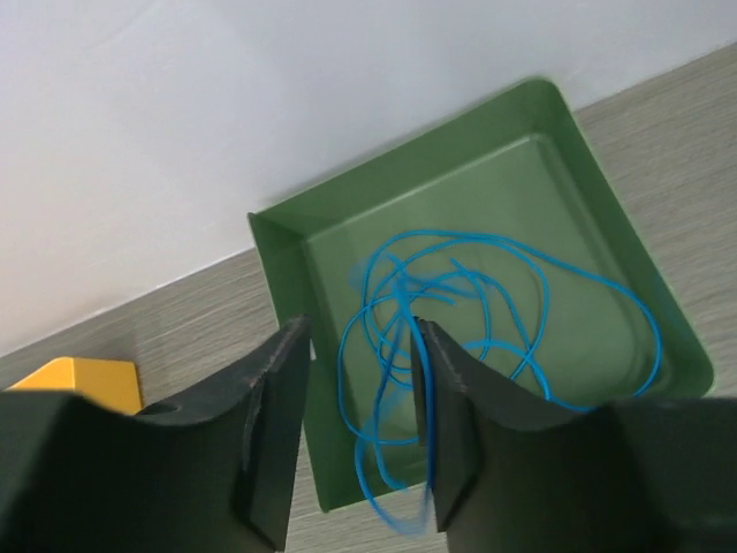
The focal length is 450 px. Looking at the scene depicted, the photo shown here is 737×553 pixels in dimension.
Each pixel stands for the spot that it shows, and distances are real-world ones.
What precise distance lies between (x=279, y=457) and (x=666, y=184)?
27.5cm

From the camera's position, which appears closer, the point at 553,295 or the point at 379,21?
the point at 379,21

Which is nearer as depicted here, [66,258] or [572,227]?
[572,227]

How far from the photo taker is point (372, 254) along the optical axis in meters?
0.320

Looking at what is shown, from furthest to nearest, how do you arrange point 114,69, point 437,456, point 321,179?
point 321,179
point 114,69
point 437,456

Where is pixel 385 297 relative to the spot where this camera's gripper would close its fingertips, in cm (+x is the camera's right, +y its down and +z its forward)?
(1.3, -0.3, 15.9)

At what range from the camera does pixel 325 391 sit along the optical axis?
0.284 metres

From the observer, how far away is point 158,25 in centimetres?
16.8

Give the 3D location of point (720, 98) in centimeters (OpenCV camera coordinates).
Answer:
(20.7, -10.5, 26.5)

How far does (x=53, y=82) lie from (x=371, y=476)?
0.849 feet

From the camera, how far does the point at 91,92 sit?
188 millimetres

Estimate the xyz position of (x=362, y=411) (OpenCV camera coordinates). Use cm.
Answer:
(-0.5, 9.0, 29.9)

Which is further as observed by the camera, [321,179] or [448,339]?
[321,179]

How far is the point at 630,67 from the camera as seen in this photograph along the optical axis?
26.7cm

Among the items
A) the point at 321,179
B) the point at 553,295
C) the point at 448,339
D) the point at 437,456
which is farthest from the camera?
the point at 321,179

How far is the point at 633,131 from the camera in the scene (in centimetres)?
27.8

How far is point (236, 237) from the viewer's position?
1.119 ft

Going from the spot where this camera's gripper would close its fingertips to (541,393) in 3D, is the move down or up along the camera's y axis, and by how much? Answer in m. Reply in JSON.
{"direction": "down", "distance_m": 0.051}

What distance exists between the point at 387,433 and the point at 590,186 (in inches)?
7.61

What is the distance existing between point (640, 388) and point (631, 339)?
0.090 feet

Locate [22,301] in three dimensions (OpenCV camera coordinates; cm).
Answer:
(-27.1, 2.0, 34.7)

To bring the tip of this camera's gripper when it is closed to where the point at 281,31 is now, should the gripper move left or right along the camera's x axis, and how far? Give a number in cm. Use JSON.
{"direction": "left", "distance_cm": 3.4}

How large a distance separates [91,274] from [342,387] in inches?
8.20

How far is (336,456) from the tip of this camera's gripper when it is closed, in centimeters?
14.6

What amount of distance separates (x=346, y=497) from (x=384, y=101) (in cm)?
21.3

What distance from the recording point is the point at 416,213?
1.030 feet

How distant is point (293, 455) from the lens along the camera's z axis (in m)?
0.108
